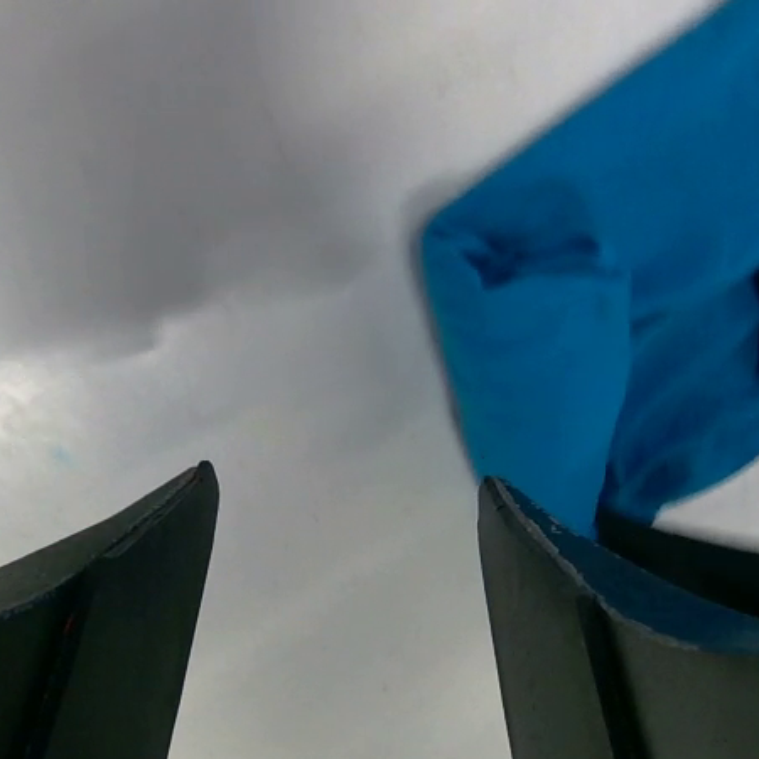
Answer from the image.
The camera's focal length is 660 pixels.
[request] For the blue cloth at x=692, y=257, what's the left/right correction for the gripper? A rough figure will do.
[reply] I'd say 12 cm to the right.
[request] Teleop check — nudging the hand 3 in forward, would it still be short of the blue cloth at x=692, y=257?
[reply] yep
